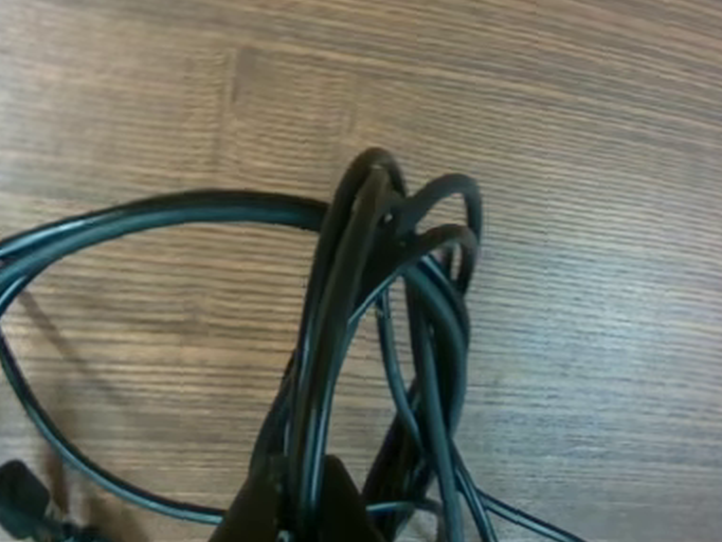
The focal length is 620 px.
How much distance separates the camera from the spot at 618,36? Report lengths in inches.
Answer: Estimated at 8.4 inches.
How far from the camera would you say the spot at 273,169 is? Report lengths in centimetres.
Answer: Around 18.0 centimetres.
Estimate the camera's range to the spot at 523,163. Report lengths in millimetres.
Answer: Its depth is about 208 millimetres.
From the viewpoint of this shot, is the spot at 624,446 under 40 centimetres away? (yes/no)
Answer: yes
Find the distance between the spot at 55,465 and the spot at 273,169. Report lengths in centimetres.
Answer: Somewhere around 10.6 centimetres.
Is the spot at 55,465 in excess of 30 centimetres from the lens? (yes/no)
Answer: no
